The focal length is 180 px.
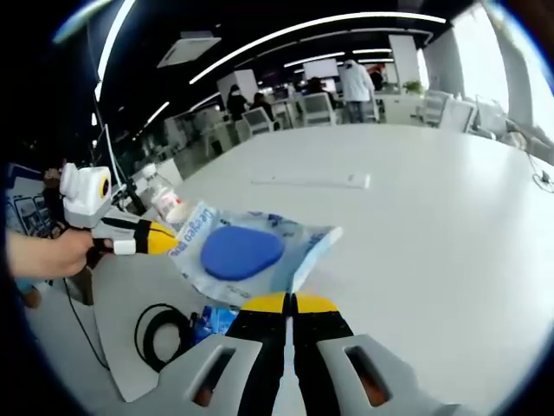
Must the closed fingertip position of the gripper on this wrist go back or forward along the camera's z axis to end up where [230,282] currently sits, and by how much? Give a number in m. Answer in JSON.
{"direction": "forward", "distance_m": 0.033}

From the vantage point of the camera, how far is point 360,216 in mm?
280

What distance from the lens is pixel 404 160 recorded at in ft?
1.290

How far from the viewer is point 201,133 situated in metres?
4.391

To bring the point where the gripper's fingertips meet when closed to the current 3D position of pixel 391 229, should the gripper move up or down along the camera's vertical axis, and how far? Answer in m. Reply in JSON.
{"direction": "up", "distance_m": 0.029}

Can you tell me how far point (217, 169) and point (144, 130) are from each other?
4.800 metres

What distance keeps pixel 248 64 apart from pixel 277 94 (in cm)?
230.9

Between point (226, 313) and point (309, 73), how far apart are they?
11.495 feet

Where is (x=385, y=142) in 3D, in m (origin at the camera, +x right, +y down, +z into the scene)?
(0.326, -0.230, 0.516)

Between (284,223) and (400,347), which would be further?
(284,223)

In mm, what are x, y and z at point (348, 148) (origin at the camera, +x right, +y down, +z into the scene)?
(191, -198, 530)

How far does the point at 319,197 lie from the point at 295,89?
3.681m

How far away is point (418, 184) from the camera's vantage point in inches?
11.95

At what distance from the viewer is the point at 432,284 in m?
0.152

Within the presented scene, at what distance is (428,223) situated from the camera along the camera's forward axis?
22.3 centimetres

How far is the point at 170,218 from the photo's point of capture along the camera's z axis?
28.0cm

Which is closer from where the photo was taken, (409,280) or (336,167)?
(409,280)

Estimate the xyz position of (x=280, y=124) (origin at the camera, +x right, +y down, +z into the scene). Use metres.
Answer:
(-0.126, -1.660, 3.207)

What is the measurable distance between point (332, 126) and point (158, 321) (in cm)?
95.6

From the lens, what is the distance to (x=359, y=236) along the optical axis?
9.78 inches

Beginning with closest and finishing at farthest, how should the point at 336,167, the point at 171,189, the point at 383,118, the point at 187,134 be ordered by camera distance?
the point at 171,189 < the point at 336,167 < the point at 383,118 < the point at 187,134

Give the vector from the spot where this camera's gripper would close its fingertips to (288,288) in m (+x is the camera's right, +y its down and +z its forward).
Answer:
(-0.010, 0.003, 0.004)

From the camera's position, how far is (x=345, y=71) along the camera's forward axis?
1.827 m

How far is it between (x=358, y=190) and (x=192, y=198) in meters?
0.484

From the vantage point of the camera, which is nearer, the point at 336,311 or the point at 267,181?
the point at 336,311

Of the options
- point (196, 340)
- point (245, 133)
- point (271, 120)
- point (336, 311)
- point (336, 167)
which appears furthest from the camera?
point (245, 133)

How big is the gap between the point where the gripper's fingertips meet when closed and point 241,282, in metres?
0.062
